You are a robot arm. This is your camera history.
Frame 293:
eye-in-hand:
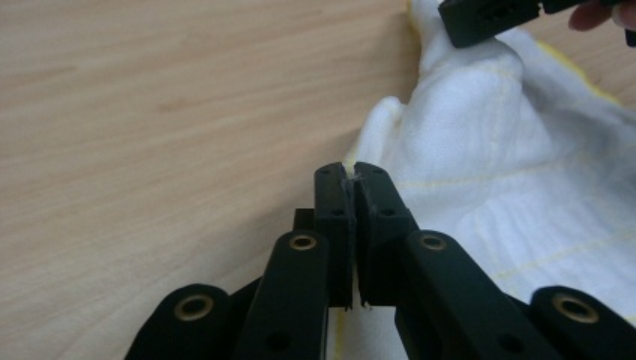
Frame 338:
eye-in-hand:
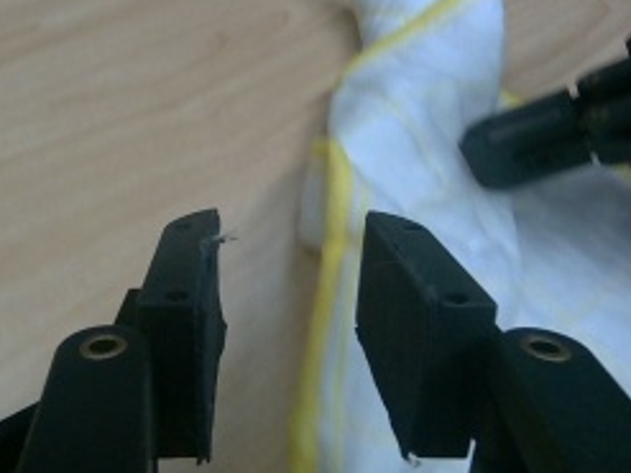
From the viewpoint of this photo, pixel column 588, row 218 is 248 mm away.
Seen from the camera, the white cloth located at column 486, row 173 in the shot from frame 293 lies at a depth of 170 mm.
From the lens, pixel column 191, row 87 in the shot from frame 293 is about 198 mm away.
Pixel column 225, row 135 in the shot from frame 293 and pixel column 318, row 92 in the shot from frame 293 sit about 66 mm from each other.
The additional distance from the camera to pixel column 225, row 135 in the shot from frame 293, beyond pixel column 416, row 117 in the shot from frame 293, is 34 mm.
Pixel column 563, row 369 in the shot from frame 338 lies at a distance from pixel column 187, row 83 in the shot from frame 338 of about 227 mm.
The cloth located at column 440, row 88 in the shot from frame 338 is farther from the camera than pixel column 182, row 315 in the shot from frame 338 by 153 mm.
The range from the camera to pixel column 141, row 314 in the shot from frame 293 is 127 mm.
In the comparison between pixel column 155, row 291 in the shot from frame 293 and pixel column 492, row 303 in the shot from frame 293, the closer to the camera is pixel column 492, row 303 in the shot from frame 293.
